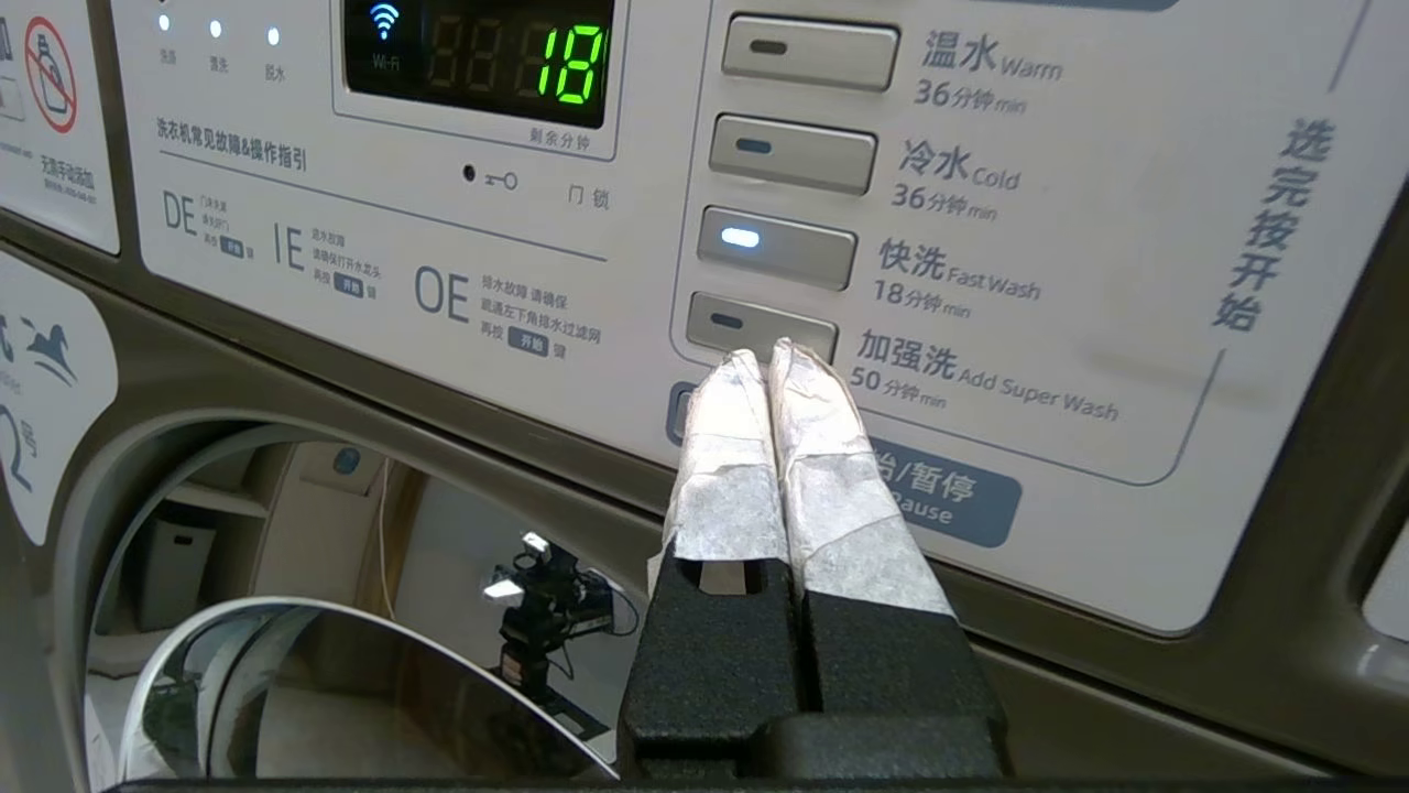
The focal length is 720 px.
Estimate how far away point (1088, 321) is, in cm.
12.7
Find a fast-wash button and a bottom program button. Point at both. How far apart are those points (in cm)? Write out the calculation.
Fast-wash button: at (777, 245), depth ≈ 14.6 cm
Bottom program button: at (739, 322), depth ≈ 15.4 cm
Offset in the image plane ≈ 1.7 cm
Depth offset = 15.4 - 14.6 = 0.8 cm
Total distance = sqrt(offset in the image plane^2 + depth offset^2) = sqrt(1.7^2 + 0.8^2) = 1.9 cm
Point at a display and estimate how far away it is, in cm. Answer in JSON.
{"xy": [571, 61], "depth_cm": 15.4}
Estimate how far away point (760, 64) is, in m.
0.14
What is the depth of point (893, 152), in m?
0.13
